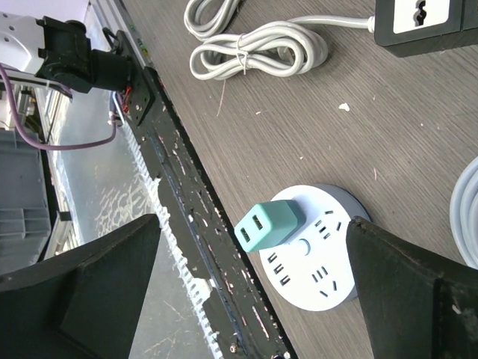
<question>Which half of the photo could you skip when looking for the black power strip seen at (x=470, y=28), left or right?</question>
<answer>left</answer>
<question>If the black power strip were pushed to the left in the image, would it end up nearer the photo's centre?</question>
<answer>yes</answer>
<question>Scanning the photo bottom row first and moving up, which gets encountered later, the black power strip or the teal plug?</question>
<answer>the black power strip</answer>
